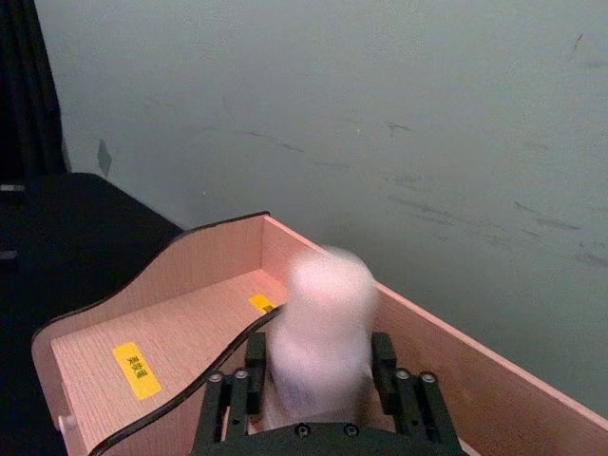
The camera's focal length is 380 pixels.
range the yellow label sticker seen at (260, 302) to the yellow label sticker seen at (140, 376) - 0.107 m
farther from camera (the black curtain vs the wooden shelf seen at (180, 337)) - the black curtain
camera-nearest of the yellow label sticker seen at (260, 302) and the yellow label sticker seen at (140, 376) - the yellow label sticker seen at (140, 376)
